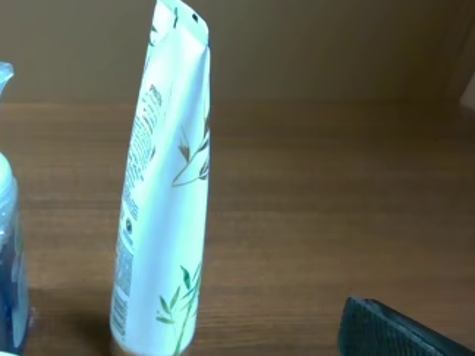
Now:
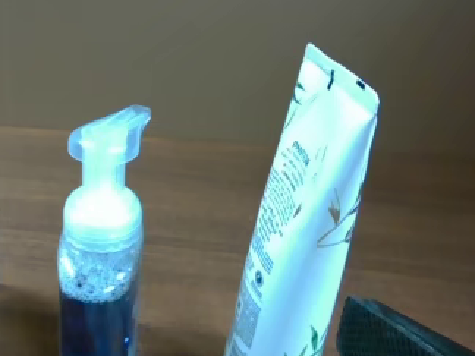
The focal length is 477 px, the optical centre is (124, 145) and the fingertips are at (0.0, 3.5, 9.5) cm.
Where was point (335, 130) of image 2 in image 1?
[179, 67]
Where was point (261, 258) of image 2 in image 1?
[129, 206]
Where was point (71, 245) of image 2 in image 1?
out of view
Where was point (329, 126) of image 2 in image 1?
[174, 64]
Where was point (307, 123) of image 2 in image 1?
[159, 65]
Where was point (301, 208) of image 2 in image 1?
[155, 150]
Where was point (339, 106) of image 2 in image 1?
[181, 42]
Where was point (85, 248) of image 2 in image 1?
out of view
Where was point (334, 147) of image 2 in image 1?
[179, 84]
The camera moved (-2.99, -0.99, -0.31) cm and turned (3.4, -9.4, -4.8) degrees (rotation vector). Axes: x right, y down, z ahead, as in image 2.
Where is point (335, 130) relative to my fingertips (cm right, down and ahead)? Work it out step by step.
Same point in image 1: (179, 67)
Lens distortion: small
Without the rotation = (179, 67) rotated by (-3.4, 9.4, 4.8) degrees = (265, 102)
Shift in x = 265 - 335 = -70 px
Pixels from centre = 265 - 124 = 141 px
Depth = (focal length * move right - pixels from centre * move ahead) / shift = (477 * (-2.99) - 141 * (-0.31)) / (-70) = (-1426.23 - (-43.71)) / (-70) = -1382.52 / (-70) = 19.8 cm
Right of the camera = (x - centre x) * depth / focal length = (335 - 124) * 19.8 / 477 = 8.8 cm
Down from the camera = (y - centre y) * depth / focal length = (130 - 145) * 19.8 / 477 = -0.6 cm
Offset = (right, down, depth) - fingertips = (8.8, -0.6, 19.8) - (0.0, 3.5, 9.5) = (8.8, -4.1, 10.3) cm
Between the fingers? no
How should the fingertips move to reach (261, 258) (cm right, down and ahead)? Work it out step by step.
Same point in image 1: (129, 206)
Lens distortion: small
Without the rotation = (129, 206) rotated by (-3.4, 9.4, 4.8) degrees = (202, 240)
Shift in x = 202 - 261 = -59 px
Pixels from centre = 202 - 124 = 78 px
Depth = (focal length * move right - pixels from centre * move ahead) / shift = (477 * (-2.99) - 78 * (-0.31)) / (-59) = (-1426.23 - (-24.18)) / (-59) = -1402.05 / (-59) = 23.8 cm
Right of the camera = (x - centre x) * depth / focal length = (261 - 124) * 23.8 / 477 = 6.8 cm
Down from the camera = (y - centre y) * depth / focal length = (258 - 145) * 23.8 / 477 = 5.6 cm
Offset = (right, down, depth) - fingertips = (6.8, 5.6, 23.8) - (0.0, 3.5, 9.5) = (6.8, 2.1, 14.3) cm
Between the fingers? no
